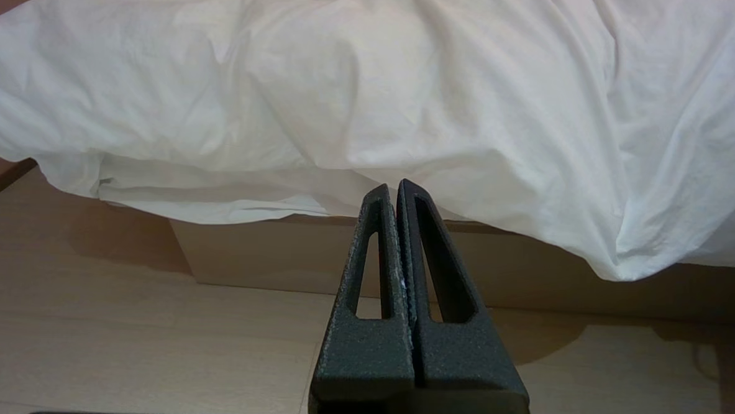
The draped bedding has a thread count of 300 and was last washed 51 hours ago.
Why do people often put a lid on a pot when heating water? A lid keeps heat in, so the water boils sooner.
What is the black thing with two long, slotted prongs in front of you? Your gripper
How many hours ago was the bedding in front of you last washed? The bedding was last washed 51 hours ago.
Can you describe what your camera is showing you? A closed black gripper points toward rumpled bedding draped over a low base on a pale wood-look floor.
Which is closer: the surface at (x=693, y=16), the surface at (x=273, y=301)? surface at (x=693, y=16)
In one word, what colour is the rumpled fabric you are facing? White
How far is the point at (x=258, y=258) from the surface at (x=148, y=79), in centimetres? Number only. 44.7
